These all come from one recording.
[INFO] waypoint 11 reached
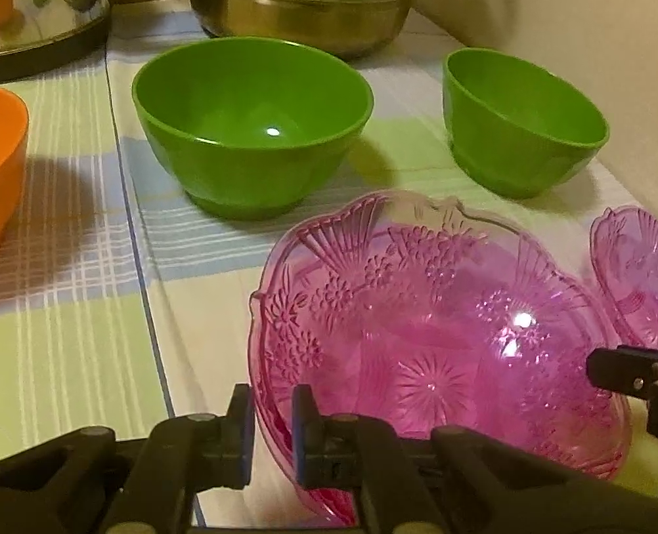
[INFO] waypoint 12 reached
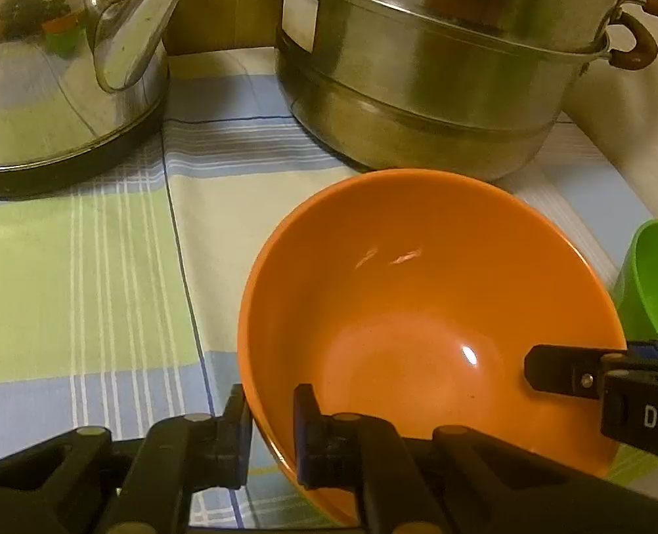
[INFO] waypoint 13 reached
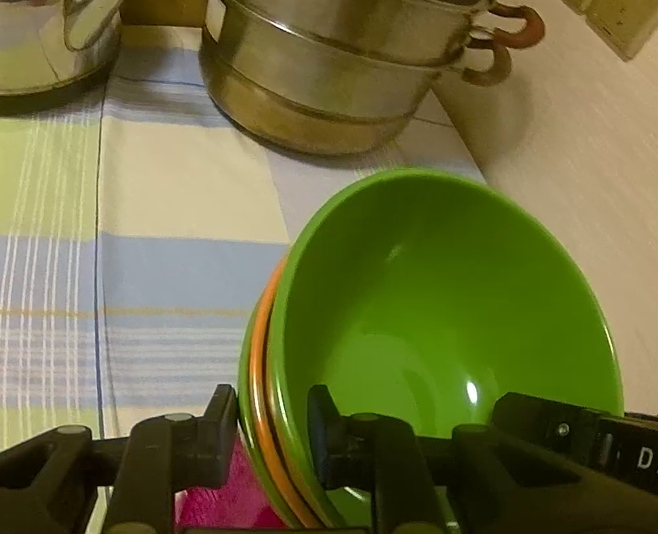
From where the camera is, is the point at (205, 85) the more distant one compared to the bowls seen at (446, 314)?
yes
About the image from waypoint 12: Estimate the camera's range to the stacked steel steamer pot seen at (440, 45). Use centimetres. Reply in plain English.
Its depth is about 27.6 centimetres.
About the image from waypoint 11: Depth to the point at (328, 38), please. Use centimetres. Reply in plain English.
Depth: 45.5 centimetres.
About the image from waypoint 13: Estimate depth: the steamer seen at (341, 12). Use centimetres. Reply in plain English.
36.3 centimetres.
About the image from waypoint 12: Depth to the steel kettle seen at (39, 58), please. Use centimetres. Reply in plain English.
The camera is 24.9 centimetres from the steel kettle seen at (39, 58).
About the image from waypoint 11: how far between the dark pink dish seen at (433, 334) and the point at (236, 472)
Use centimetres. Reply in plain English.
Just about 16.5 centimetres.
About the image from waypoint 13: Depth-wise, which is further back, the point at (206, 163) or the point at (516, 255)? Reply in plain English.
the point at (206, 163)
